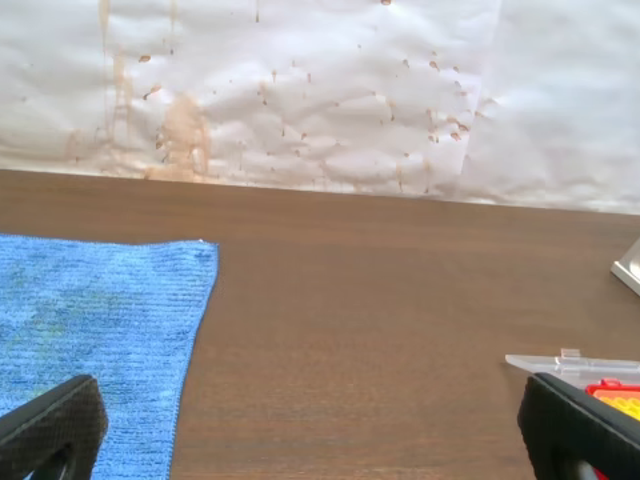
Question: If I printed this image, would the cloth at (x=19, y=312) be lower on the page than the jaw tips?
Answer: No

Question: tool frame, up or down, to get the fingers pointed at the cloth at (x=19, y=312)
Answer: Down

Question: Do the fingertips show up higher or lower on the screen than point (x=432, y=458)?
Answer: Higher

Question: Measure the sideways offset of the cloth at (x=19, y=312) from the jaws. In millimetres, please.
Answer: Left: 242 mm

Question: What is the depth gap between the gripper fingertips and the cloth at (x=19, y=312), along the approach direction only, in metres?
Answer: Roughly 0.199 m

